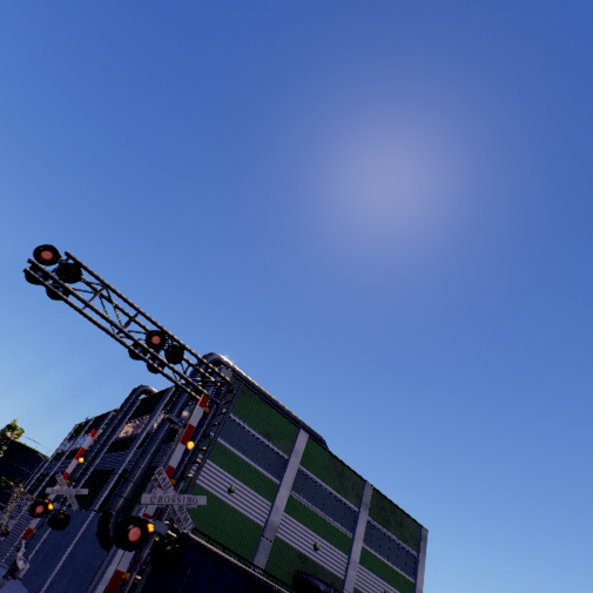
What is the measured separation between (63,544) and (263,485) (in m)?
14.0

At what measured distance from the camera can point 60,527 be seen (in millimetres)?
18152

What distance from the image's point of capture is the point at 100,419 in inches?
1777

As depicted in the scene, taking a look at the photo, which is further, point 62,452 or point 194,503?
point 62,452

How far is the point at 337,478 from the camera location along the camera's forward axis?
30.1 m

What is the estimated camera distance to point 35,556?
27.9 metres

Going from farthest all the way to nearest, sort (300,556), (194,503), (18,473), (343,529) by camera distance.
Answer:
(18,473), (343,529), (300,556), (194,503)

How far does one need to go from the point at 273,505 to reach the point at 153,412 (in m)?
12.3

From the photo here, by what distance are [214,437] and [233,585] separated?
30.2ft

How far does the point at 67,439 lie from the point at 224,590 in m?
45.6

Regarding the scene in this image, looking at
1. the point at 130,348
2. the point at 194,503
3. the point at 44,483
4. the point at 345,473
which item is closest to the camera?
the point at 194,503

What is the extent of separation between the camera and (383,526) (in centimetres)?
3157

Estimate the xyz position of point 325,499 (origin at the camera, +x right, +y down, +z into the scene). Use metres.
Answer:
(2.16, 15.49, 28.79)

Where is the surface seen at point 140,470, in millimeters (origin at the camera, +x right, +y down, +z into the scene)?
(-8987, 10082, 21585)

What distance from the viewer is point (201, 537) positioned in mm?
21912

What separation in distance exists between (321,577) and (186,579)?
13.9m

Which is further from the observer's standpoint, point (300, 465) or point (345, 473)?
point (345, 473)

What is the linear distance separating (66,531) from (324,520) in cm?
1848

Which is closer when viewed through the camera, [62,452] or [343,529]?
[343,529]

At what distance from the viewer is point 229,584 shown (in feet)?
56.5

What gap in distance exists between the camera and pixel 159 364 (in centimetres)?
1389

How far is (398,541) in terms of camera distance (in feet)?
105

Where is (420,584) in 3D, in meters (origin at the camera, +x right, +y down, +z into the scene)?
(10.22, 23.94, 31.86)
